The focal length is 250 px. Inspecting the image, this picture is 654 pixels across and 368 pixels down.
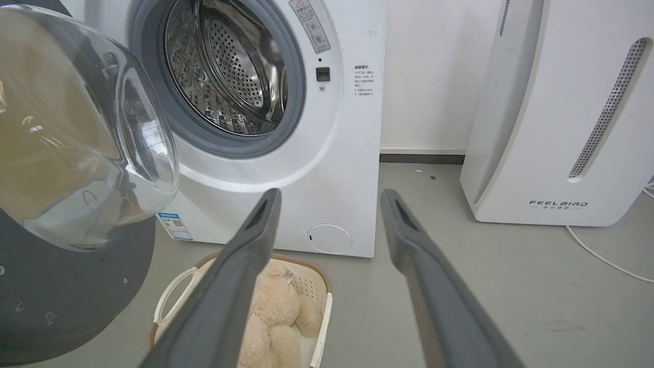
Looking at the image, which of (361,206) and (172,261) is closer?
(361,206)

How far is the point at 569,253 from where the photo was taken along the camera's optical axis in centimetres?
63.8

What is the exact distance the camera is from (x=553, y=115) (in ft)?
1.681

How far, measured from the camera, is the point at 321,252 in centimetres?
67.6

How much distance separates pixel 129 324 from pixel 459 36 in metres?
1.205

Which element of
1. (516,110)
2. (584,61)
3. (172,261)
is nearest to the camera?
(584,61)

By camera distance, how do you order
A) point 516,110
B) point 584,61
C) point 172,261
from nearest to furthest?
point 584,61 < point 516,110 < point 172,261

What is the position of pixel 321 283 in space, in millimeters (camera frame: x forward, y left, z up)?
(497, 7, -203)

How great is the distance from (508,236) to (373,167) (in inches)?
20.45

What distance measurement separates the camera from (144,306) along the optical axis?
627mm

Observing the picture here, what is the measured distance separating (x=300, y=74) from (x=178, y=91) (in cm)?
32.7

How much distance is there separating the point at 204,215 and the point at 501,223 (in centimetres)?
84.9

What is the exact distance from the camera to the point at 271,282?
50.8cm

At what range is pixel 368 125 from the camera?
43.6cm

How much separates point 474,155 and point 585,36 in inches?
14.72

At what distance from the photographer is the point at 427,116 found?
36.45 inches

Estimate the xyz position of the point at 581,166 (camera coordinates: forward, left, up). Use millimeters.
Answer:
(574, -611, 34)

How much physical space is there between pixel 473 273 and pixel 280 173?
0.544 m

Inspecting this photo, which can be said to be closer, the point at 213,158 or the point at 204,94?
the point at 213,158

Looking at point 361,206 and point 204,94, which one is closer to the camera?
point 361,206

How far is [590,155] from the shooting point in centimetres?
55.4

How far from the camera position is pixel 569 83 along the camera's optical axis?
470mm

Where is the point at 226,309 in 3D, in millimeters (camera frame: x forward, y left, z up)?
(62, 25, -32)
